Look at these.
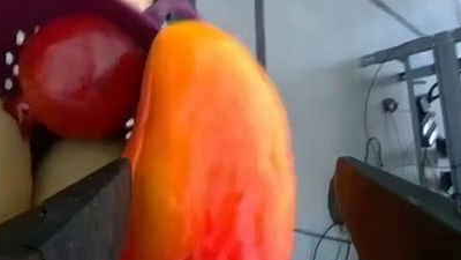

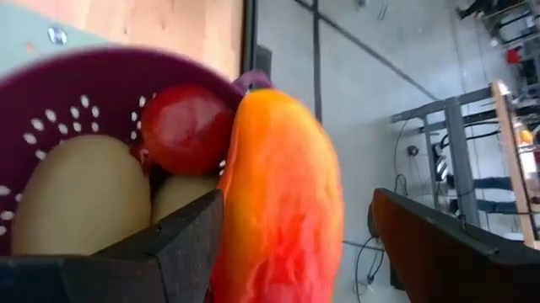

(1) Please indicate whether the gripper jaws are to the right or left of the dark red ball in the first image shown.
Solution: right
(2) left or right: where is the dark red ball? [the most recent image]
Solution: left
